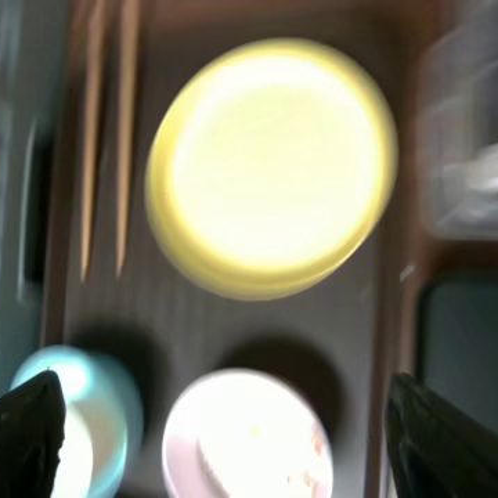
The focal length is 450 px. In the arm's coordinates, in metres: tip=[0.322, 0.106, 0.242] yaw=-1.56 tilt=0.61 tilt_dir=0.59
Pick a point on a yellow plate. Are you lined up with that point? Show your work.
Yellow plate: at (270, 174)
Where the gripper would land if lowered straight down: (344, 318)
Offset right in the picture ≈ -0.054 m
Offset up in the picture ≈ 0.110 m
Picture right, in the arm's axes = (cos(yaw), sin(yaw)) = (cos(-1.56), sin(-1.56)) = (0.011, -1.000)
Picture up, in the arm's axes = (-sin(yaw), cos(yaw)) = (1.000, 0.011)
Move = offset right × picture right + offset up × picture up = -0.054 × (0.011, -1.000) + 0.110 × (1.000, 0.011) = (0.109, 0.055) m
New position = tip + move = (0.322, 0.106) + (0.109, 0.055) = (0.431, 0.161) m
Distance to move = √(0.109² + 0.055²) = 0.122 m
Lined up (within 0.02 m)? 0.122 ≥ 0.02, so no
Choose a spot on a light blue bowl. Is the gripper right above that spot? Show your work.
Light blue bowl: at (94, 379)
Where the gripper would land if lowered straight down: (344, 318)
Offset right in the picture ≈ -0.184 m
Offset up in the picture ≈ -0.051 m
Picture right, in the arm's axes = (cos(yaw), sin(yaw)) = (cos(-1.56), sin(-1.56)) = (0.011, -1.000)
Picture up, in the arm's axes = (-sin(yaw), cos(yaw)) = (1.000, 0.011)
Move = offset right × picture right + offset up × picture up = -0.184 × (0.011, -1.000) + (-0.051) × (1.000, 0.011) = (-0.053, 0.183) m
New position = tip + move = (0.322, 0.106) + (-0.053, 0.183) = (0.269, 0.289) m
Distance to move = √((-0.053)² + 0.183²) = 0.191 m
Lined up (within 0.02 m)? 0.191 ≥ 0.02, so no
